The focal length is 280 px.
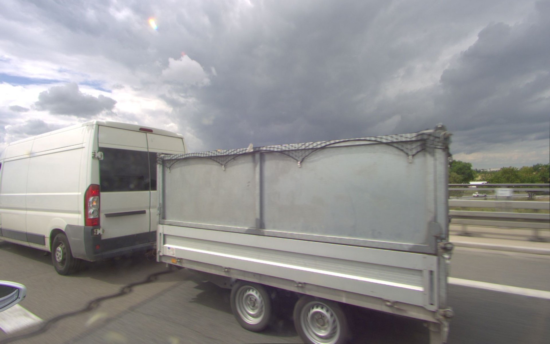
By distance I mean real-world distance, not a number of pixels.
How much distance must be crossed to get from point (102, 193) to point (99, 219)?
35 centimetres

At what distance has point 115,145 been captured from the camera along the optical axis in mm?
3903

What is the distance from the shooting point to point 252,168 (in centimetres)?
271

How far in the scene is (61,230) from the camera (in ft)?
14.9

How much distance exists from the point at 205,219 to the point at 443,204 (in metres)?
2.21

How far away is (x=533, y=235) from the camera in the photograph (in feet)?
21.6

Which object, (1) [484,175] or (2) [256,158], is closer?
(1) [484,175]

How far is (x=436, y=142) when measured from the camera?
6.37ft

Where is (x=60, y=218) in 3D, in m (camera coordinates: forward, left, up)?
(4.55, 3.47, -0.64)

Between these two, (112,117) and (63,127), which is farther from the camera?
(63,127)

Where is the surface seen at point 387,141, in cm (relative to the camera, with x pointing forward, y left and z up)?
(205, -82, 25)

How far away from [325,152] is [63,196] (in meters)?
4.40

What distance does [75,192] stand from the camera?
433 cm

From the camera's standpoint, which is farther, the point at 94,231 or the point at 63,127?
the point at 63,127

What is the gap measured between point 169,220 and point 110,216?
928mm

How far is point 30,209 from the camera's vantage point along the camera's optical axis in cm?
524

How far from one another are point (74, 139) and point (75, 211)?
1.14m

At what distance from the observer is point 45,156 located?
504 centimetres

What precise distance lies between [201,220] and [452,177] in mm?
2386

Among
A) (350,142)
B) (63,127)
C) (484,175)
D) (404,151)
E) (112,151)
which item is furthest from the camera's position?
(63,127)

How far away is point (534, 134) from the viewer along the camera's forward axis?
1596 mm

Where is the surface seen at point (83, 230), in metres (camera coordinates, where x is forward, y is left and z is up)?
(4.14, 2.82, -0.76)

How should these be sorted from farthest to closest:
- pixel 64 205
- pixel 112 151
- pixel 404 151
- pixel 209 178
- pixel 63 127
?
pixel 63 127
pixel 64 205
pixel 112 151
pixel 209 178
pixel 404 151
